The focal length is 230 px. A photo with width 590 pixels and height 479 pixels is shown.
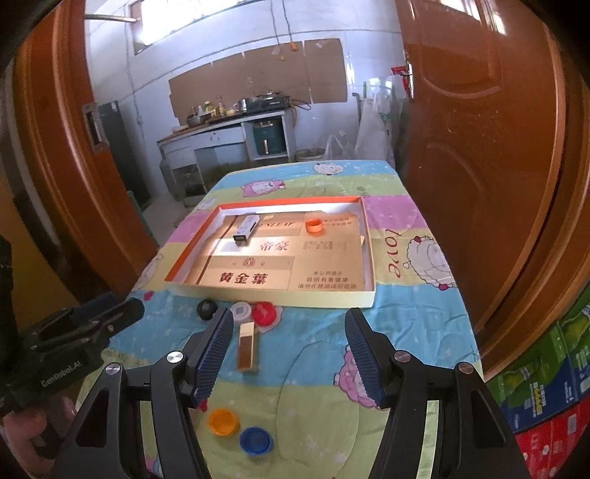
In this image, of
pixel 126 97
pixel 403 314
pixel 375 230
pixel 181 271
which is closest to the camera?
pixel 403 314

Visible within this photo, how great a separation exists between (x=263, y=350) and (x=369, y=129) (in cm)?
149.7

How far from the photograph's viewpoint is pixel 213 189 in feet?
2.12

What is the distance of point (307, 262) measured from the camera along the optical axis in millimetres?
337

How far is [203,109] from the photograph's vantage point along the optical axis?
1.88 metres

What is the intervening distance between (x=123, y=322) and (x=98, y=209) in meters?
0.28

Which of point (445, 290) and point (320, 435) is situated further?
point (445, 290)

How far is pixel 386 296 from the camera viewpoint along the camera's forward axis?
272mm

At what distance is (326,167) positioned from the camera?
638 millimetres

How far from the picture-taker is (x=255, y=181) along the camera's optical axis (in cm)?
63.6

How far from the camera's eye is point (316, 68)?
1.54m

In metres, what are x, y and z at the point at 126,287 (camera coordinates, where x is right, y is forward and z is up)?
(-0.318, 0.352, -0.069)

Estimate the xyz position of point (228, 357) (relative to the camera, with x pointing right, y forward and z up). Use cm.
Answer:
(-7.3, 24.0, -12.4)

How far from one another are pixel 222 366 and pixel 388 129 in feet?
5.08

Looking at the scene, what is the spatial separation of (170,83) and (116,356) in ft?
8.78

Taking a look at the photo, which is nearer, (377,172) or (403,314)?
(403,314)

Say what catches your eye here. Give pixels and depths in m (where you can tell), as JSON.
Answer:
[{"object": "shallow orange-rimmed cardboard tray", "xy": [332, 300], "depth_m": 0.261}, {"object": "orange ring-shaped cap", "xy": [314, 225]}, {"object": "table", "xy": [413, 324], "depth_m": 0.234}, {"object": "small white-and-black box", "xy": [245, 229], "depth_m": 0.409}, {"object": "gold rectangular bar", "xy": [246, 346], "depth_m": 0.232}, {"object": "blue cap", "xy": [256, 440], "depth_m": 0.160}]

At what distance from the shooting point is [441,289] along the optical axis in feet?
0.85
